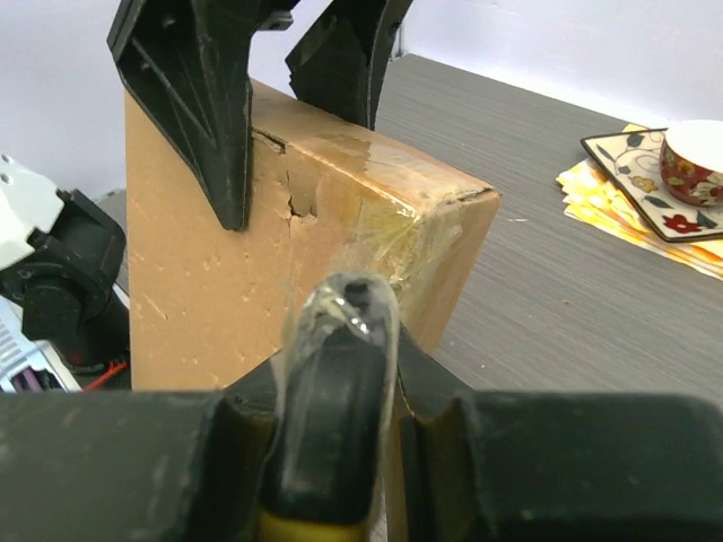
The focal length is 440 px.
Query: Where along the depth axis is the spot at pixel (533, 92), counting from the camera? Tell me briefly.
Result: About 78.9 cm.
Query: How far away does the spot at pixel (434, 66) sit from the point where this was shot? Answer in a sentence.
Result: The camera is 83.4 cm from the spot at pixel (434, 66).
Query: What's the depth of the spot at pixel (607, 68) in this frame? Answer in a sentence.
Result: The spot at pixel (607, 68) sits about 69.5 cm away.
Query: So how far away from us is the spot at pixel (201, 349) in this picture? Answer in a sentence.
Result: It's 23.4 cm away.
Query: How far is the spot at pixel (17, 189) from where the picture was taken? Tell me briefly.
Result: Roughly 28.3 cm.
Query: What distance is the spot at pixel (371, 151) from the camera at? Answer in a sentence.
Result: It's 16.1 cm away.
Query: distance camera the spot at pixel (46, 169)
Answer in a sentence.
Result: It's roughly 57.5 cm from the lens.
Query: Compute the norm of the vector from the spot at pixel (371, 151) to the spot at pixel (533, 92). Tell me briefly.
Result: Somewhere around 75.1 cm.
